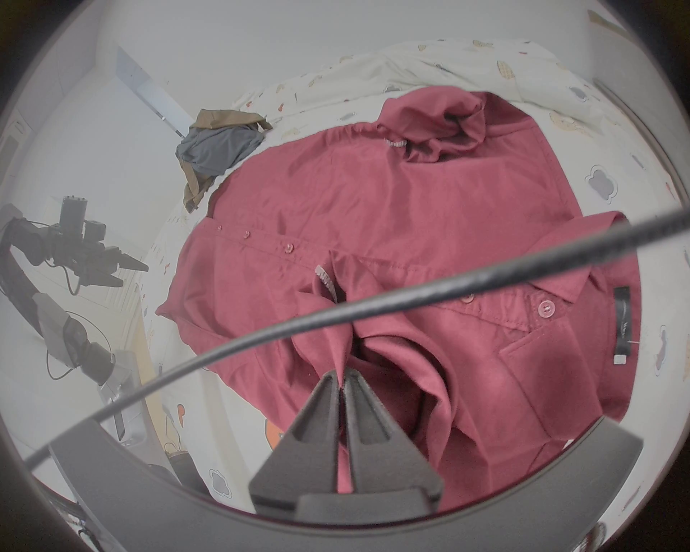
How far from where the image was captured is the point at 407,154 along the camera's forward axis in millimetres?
192

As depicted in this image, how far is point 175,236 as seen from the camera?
530 mm

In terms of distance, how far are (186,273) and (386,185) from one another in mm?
403

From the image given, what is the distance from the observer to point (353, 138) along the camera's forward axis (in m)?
0.266

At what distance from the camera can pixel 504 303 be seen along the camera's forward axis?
10.5 centimetres

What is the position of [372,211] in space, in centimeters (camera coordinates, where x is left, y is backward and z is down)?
(-2.9, -18.3, -6.7)

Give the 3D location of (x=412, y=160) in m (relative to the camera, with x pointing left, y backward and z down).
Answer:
(-0.080, -0.192, -0.138)

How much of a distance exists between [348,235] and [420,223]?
7.0 centimetres

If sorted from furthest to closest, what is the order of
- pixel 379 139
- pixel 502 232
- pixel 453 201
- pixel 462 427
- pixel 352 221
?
pixel 379 139
pixel 352 221
pixel 453 201
pixel 502 232
pixel 462 427

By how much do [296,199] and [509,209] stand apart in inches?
9.85

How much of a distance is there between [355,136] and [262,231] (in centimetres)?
21.7

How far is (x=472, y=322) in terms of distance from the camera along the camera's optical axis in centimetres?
11.1

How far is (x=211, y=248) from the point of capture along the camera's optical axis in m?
0.299

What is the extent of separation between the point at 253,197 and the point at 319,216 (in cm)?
18.5

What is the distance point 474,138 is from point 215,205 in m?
0.514

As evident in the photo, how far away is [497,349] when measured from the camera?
0.318 feet

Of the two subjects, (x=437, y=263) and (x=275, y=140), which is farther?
(x=275, y=140)

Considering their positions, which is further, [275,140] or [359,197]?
[275,140]

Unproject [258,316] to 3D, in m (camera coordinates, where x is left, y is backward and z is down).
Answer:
(0.092, -0.188, 0.042)

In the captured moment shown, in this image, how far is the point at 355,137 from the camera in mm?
265

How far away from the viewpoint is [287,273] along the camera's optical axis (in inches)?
7.74

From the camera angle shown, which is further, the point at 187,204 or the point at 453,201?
the point at 187,204

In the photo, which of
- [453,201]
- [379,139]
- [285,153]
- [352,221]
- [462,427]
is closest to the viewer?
[462,427]
